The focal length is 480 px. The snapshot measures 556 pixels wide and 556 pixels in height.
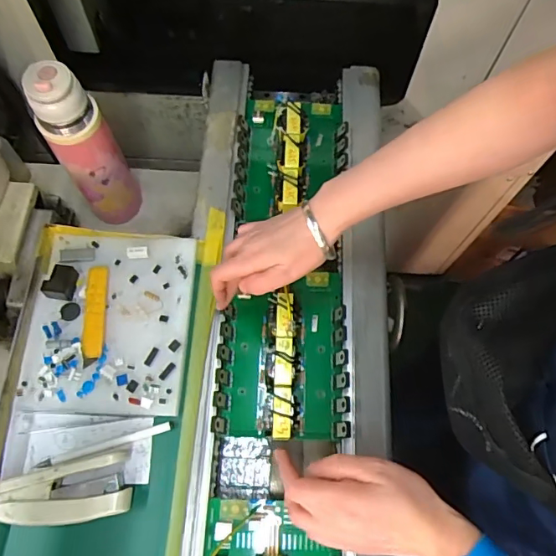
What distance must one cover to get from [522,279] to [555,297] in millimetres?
30

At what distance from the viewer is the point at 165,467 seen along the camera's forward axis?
0.46 meters

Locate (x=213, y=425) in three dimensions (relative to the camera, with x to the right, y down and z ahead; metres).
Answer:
(-0.060, 0.139, 0.454)

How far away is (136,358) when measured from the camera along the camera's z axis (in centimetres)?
48.0

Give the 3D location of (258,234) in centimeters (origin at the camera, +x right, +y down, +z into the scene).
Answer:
(-1.8, -3.9, 43.6)

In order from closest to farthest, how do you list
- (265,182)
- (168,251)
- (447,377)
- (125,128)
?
1. (447,377)
2. (168,251)
3. (265,182)
4. (125,128)

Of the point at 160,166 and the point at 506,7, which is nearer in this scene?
the point at 506,7

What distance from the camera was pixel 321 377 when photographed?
1.627ft

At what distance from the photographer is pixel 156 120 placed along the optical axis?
75.2 centimetres

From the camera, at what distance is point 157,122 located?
29.70 inches

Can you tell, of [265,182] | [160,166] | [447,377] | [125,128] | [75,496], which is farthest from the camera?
[160,166]

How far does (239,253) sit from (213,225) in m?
0.12

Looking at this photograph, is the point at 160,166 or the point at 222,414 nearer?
the point at 222,414

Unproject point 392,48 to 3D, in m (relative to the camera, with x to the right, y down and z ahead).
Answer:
(0.224, -0.449, 0.944)

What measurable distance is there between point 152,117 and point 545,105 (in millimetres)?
571

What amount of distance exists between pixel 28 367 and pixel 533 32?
689 mm

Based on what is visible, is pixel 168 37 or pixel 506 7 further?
pixel 168 37

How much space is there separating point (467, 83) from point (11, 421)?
68.2cm

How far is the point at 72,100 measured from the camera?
0.46 meters

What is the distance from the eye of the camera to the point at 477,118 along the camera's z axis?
35.8cm

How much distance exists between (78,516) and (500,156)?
45.7 centimetres

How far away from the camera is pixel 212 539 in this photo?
0.44m

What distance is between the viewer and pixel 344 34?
0.94 meters
